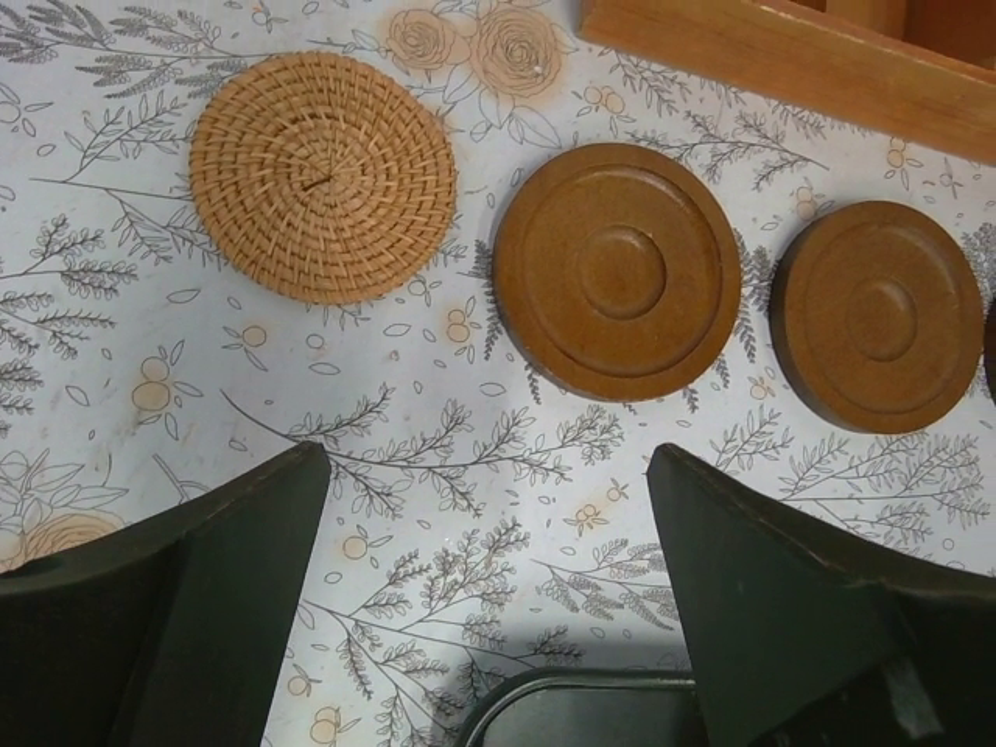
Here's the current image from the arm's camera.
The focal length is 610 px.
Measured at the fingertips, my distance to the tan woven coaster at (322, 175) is 0.14 m.
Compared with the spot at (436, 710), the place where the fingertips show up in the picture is higher.
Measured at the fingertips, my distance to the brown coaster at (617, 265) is 0.14 m.
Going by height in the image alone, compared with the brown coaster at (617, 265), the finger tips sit lower.
